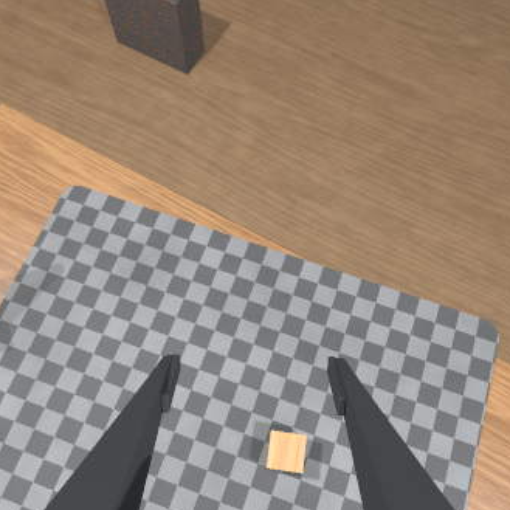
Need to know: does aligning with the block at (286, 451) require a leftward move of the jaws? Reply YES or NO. NO.
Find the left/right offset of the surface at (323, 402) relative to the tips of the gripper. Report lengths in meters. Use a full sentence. Laterally, the surface at (323, 402) lies away from the gripper tips by 0.057 meters right.
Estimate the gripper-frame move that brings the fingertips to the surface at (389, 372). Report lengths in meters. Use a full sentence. To bring the fingertips to the surface at (389, 372), the gripper must move 0.117 meters right, 0.165 meters down and 0.281 meters forward.
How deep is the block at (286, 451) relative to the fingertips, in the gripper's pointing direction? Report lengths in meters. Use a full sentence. Moving straight along its axis, the tool tip reaches the level of the block at (286, 451) after 0.216 meters.
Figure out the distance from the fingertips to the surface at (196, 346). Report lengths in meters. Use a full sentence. Measured at the fingertips, my distance to the surface at (196, 346) is 0.333 meters.
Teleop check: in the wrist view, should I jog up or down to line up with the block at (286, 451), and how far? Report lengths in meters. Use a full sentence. To line the gripper up with the block at (286, 451) in its own frame, it must move 0.197 meters down.
